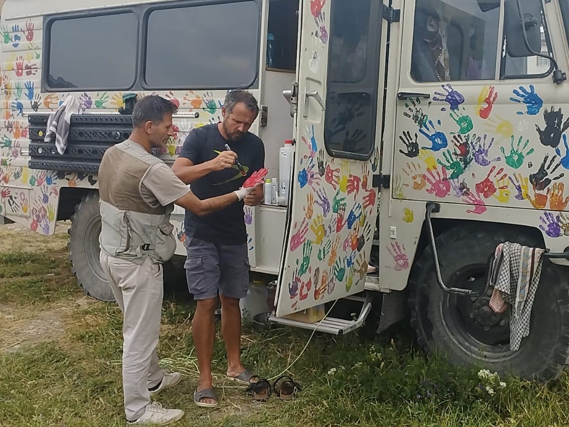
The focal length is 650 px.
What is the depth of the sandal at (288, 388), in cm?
396.7
